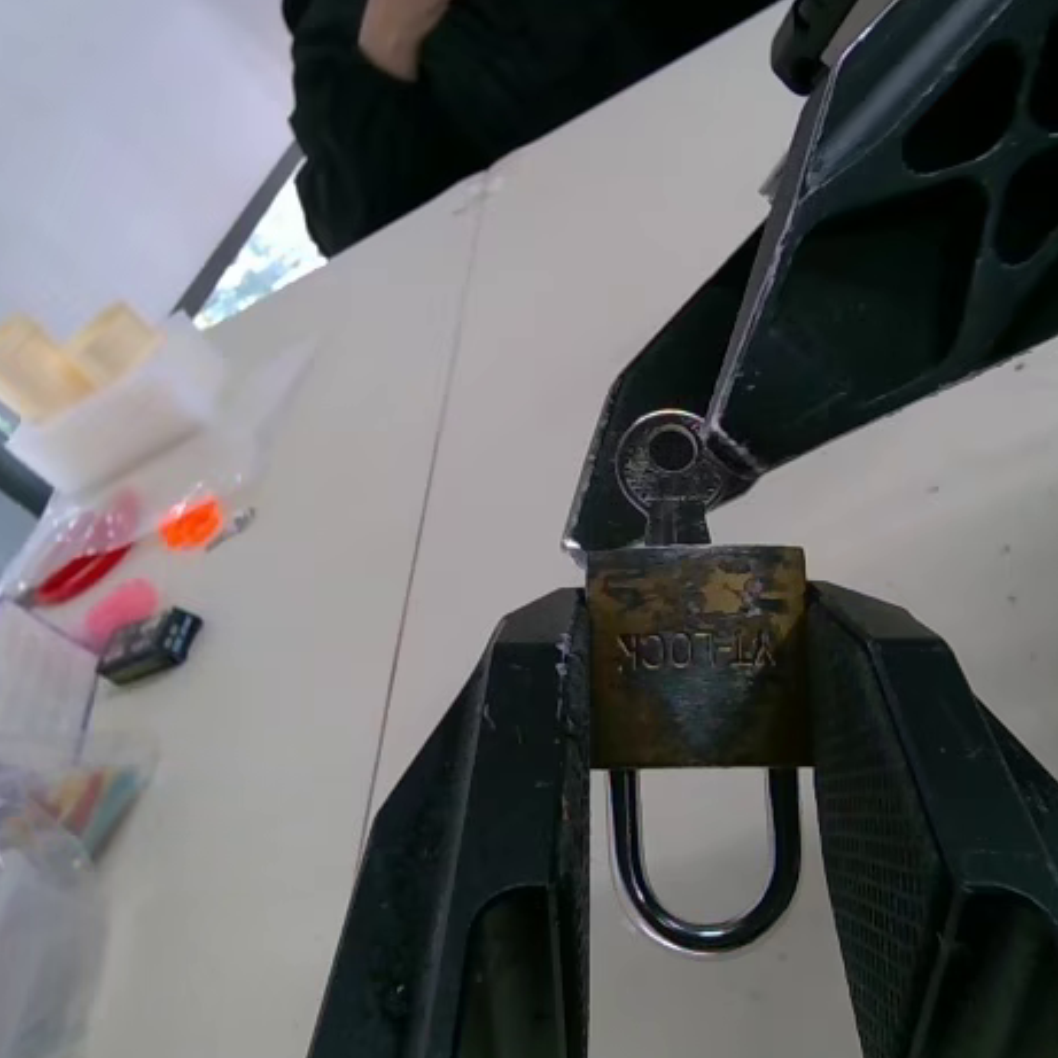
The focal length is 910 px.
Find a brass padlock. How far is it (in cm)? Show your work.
Location: (696, 623)
Endpoints: (696, 546), (700, 764)
Size in the image = √((700 - 696)² + (764 - 546)²) = 218 px
Physical size ≈ 2.2 cm
Depth = focal length × physical size / size in the image = 910 × 2.2 / 218 = 9.2 cm
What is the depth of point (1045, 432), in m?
0.228
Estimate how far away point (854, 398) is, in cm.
9.2
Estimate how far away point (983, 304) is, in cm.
8.3
